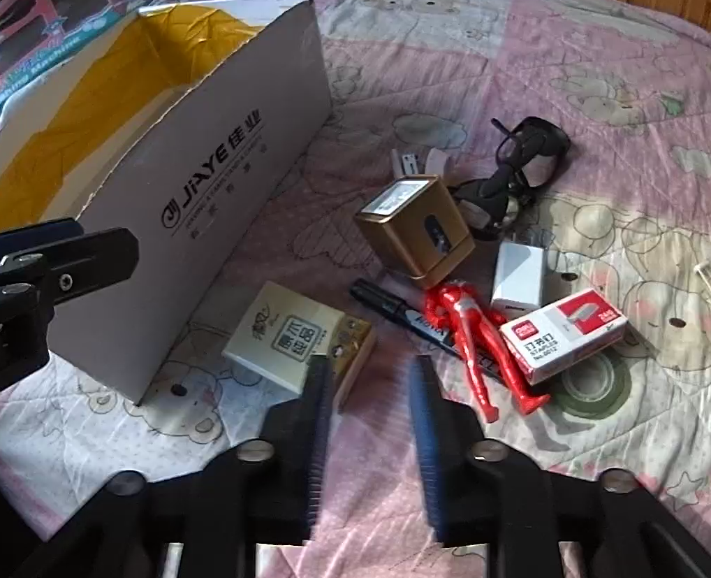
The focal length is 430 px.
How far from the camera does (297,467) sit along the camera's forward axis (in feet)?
0.257

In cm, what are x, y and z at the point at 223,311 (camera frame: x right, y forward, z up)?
(-9.1, 28.7, -1.6)

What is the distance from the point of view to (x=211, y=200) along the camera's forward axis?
268mm

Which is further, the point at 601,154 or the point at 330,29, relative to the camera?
the point at 330,29

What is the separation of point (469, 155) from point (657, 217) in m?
0.166

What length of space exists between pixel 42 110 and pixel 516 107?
454 mm

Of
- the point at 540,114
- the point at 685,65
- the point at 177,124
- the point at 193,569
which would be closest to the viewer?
the point at 193,569

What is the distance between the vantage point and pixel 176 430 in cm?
24.6

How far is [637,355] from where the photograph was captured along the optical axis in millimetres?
230

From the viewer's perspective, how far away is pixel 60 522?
21.3cm

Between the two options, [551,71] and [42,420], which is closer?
[42,420]

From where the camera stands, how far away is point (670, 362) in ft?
0.731

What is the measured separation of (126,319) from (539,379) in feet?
0.778

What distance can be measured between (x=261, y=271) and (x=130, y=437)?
0.149 metres

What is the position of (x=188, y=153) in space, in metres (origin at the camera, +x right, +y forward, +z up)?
(-0.100, 0.234, 0.079)

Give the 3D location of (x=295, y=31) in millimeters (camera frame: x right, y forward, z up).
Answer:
(-46, 278, 191)

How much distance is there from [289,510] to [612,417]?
0.220 m

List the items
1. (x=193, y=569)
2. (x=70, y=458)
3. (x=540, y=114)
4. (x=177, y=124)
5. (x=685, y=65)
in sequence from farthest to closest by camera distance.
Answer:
(x=685, y=65)
(x=540, y=114)
(x=70, y=458)
(x=177, y=124)
(x=193, y=569)

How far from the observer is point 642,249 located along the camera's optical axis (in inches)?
10.52

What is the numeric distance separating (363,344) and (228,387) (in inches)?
3.63

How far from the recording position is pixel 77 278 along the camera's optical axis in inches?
4.56

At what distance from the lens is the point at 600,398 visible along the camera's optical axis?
0.220m
